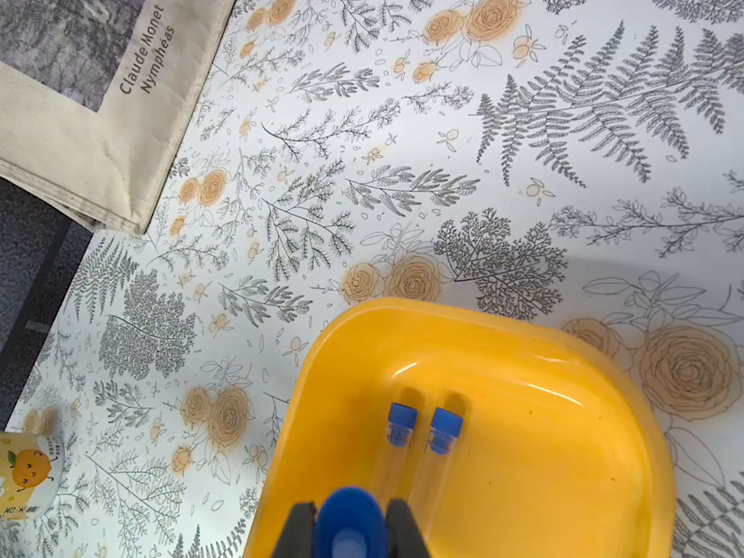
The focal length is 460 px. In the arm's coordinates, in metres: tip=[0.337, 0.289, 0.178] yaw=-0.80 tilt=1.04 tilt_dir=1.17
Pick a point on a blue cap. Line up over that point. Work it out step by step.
Blue cap: at (347, 525)
Going straight down, the gripper lands at: (345, 527)
Error right in the image ≈ 0.005 m
Error up in the image ≈ 0.001 m
Image right, in the arm's axes = (cos(yaw), sin(yaw)) = (cos(-0.80), sin(-0.80)) = (0.697, -0.717)
Image up, in the arm's axes = (-sin(yaw), cos(yaw)) = (0.717, 0.697)
Move = error right * image right + error up * image up = 0.005 * (0.697, -0.717) + 0.001 * (0.717, 0.697) = (0.004, -0.003) m
Target = tip + move = (0.337, 0.289) + (0.004, -0.003) = (0.341, 0.286) m
Length of the move = sqrt(0.004^2 + (-0.003)^2) = 0.005 m
Lined up before moving (within 0.02 m)? 0.005 < 0.02, so yes
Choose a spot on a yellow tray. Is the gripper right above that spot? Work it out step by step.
Yellow tray: at (552, 525)
Going straight down, the gripper lands at: (345, 527)
Error right in the image ≈ 0.006 m
Error up in the image ≈ -0.002 m
Image right, in the arm's axes = (cos(yaw), sin(yaw)) = (cos(-0.80), sin(-0.80)) = (0.697, -0.717)
Image up, in the arm's axes = (-sin(yaw), cos(yaw)) = (0.717, 0.697)
Move = error right * image right + error up * image up = 0.006 * (0.697, -0.717) + (-0.002) * (0.717, 0.697) = (0.003, -0.006) m
Target = tip + move = (0.337, 0.289) + (0.003, -0.006) = (0.340, 0.283) m
Length of the move = sqrt(0.003^2 + (-0.006)^2) = 0.007 m
Lined up (within 0.02 m)? 0.007 < 0.02, so yes
